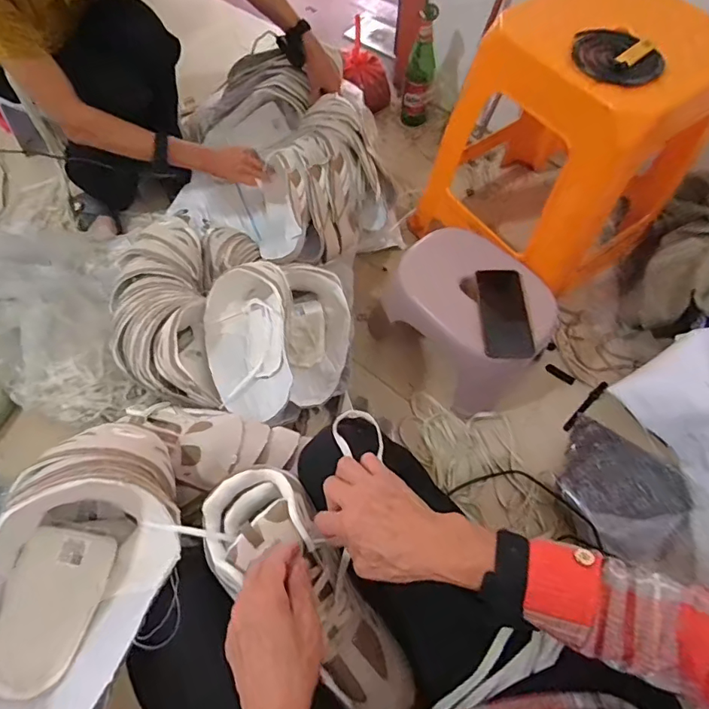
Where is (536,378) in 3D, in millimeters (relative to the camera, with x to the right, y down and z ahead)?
(353, 42, 951)

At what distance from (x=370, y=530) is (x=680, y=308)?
31.25 inches

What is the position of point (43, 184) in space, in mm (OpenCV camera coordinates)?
(-877, -481, 1257)

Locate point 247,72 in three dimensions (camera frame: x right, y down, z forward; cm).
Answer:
(-24.1, -63.6, 100.3)

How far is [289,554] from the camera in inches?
16.68

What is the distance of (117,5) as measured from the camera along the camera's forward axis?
735 millimetres

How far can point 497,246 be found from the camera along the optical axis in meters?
0.858

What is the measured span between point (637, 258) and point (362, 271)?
57.6cm

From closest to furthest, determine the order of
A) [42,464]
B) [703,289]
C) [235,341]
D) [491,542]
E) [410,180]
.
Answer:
[491,542] < [42,464] < [235,341] < [703,289] < [410,180]

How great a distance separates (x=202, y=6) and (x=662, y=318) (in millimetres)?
1576

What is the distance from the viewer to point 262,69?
38.54 inches

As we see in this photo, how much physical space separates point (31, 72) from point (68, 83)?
0.177 ft

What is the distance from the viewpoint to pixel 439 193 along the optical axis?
961 millimetres

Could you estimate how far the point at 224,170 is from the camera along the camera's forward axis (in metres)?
0.891

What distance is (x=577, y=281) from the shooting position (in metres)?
1.021

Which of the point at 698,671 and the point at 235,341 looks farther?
the point at 235,341

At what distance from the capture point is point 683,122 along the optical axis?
76.9 centimetres

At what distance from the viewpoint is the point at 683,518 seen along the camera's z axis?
839mm

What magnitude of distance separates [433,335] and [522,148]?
76.3cm

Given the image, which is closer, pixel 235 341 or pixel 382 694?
pixel 382 694

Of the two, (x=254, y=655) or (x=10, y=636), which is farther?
(x=10, y=636)

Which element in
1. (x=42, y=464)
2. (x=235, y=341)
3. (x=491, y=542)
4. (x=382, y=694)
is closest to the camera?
(x=491, y=542)

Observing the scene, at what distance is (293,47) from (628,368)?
0.953 meters
